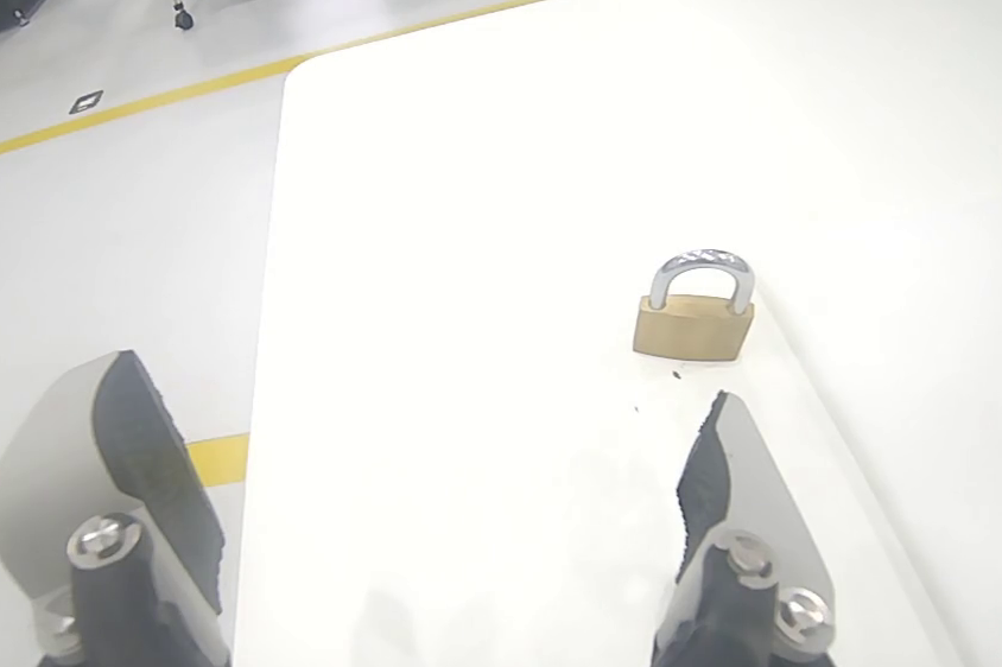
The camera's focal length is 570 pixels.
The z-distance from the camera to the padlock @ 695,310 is 23.7 cm.
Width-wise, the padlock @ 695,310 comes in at 4.6 cm.
